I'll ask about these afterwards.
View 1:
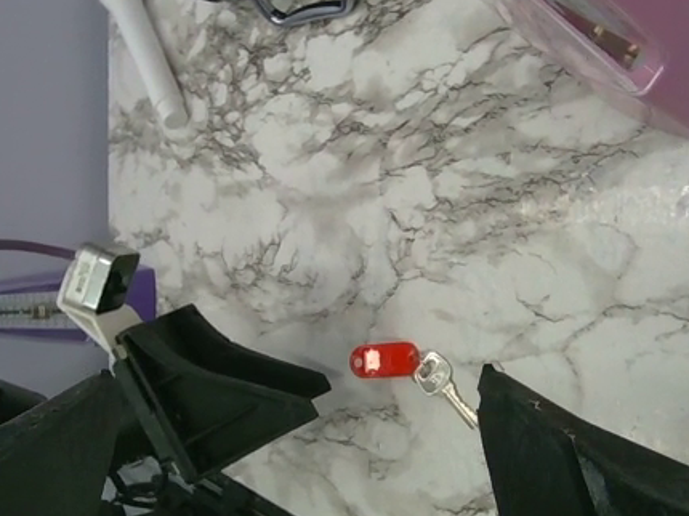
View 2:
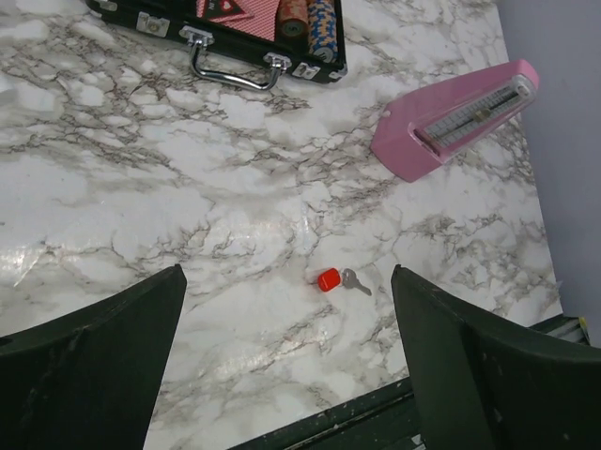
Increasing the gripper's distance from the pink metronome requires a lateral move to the left.
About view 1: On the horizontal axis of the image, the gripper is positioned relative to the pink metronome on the left.
